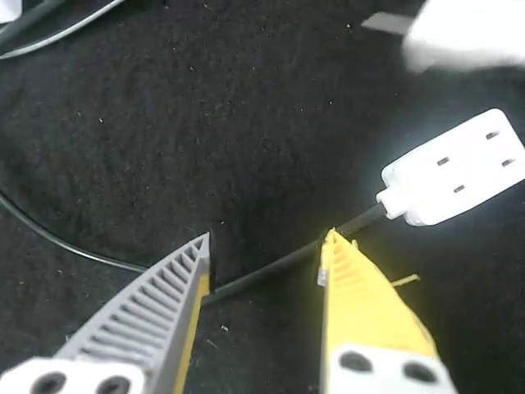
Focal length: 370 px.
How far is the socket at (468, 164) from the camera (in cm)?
13.9
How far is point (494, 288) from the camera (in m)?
0.150
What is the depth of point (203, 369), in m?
0.145
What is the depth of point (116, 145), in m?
0.158
